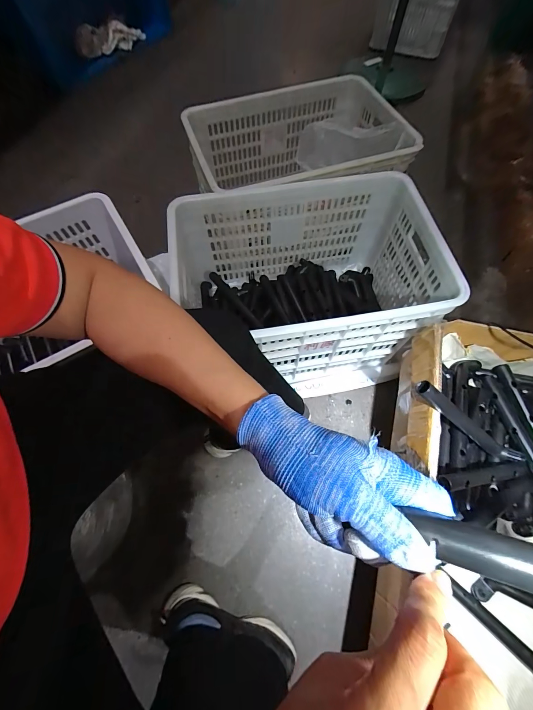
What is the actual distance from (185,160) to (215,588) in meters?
1.202

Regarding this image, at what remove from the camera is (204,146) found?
2.868 ft

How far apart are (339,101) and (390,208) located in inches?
16.15

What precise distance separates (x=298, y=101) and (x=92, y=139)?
739mm

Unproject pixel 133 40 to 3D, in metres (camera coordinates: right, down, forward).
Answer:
(-0.687, -1.633, 1.522)

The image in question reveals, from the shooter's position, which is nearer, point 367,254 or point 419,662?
point 419,662

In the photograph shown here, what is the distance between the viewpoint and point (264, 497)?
0.687 metres

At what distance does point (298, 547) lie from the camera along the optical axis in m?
0.653

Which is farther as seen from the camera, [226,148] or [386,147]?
[226,148]

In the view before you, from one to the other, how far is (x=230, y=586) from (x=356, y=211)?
0.922 meters

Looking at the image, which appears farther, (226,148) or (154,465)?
(226,148)

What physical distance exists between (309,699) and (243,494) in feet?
1.948

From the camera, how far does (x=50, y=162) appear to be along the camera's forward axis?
113.2cm

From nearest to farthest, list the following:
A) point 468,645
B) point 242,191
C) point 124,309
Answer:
point 124,309
point 468,645
point 242,191

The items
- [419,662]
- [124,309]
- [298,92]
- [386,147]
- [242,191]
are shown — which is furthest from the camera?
[298,92]

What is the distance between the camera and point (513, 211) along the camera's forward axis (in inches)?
40.76

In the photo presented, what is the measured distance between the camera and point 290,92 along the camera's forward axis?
828 millimetres

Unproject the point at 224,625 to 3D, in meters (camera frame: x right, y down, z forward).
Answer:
(-0.076, 0.488, 0.530)

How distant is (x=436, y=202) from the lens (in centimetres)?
109.3

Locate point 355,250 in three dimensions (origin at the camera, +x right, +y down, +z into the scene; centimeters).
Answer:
(26.8, -31.3, 88.4)

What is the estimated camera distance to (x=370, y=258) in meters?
0.903

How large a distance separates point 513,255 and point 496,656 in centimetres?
105.7

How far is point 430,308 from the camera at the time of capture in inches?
20.70
